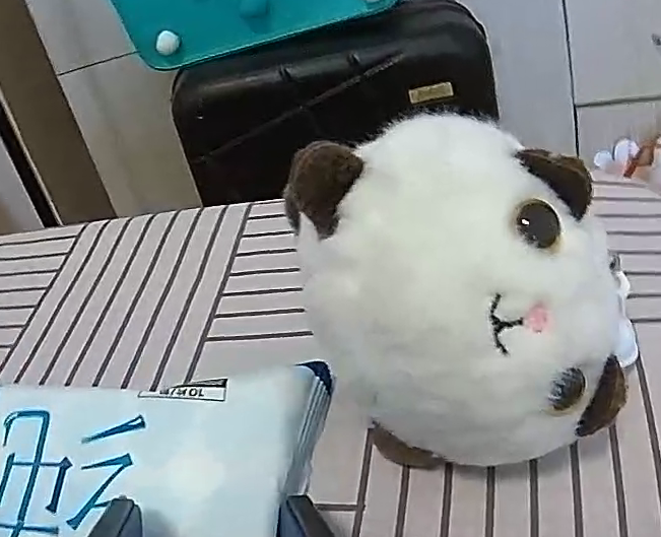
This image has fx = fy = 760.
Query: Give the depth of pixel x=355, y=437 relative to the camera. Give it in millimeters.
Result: around 172 millimeters
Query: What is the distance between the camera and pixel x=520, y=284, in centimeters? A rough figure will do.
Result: around 13 centimeters
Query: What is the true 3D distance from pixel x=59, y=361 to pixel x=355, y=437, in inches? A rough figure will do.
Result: around 4 inches
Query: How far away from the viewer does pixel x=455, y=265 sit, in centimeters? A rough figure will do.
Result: around 13 centimeters
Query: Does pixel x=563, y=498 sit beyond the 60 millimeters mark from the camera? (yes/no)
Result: yes
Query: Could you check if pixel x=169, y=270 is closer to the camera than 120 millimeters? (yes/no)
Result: no
